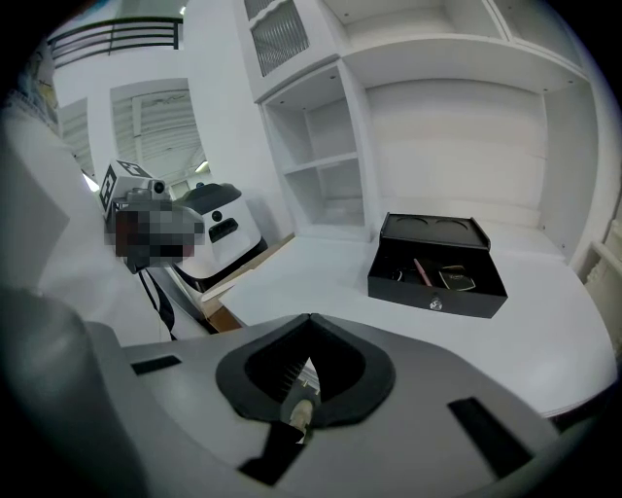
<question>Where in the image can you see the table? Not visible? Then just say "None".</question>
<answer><311, 266></answer>
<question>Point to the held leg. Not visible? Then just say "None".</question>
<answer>None</answer>
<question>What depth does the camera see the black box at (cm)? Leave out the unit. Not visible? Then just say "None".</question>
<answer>27.9</answer>
